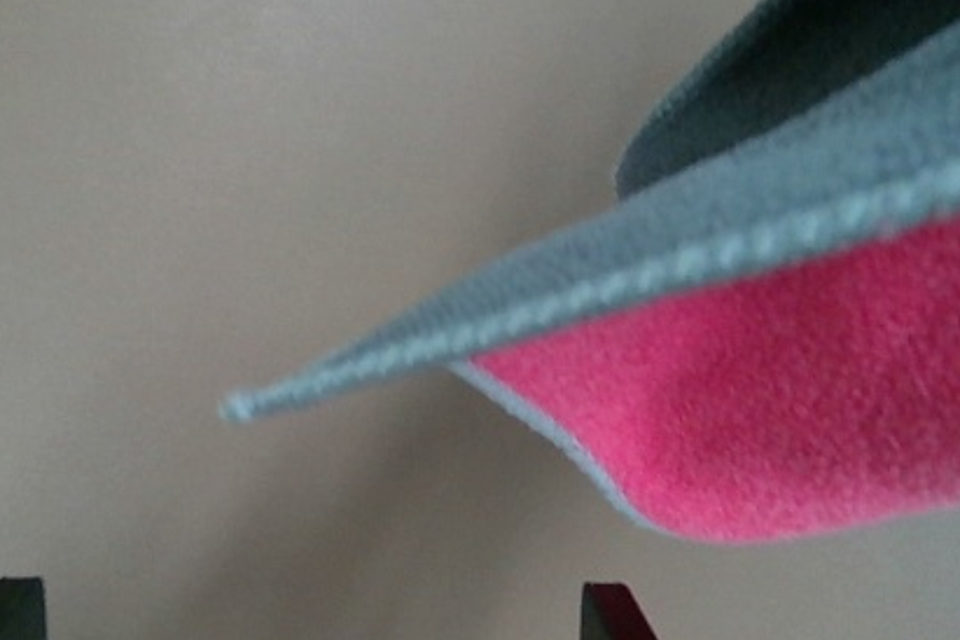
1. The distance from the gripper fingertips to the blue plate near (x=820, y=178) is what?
I don't see the blue plate anywhere in the frame.
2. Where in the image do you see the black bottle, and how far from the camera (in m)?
I can't answer that: there isn't a black bottle in the photo.
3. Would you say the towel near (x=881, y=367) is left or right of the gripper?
right
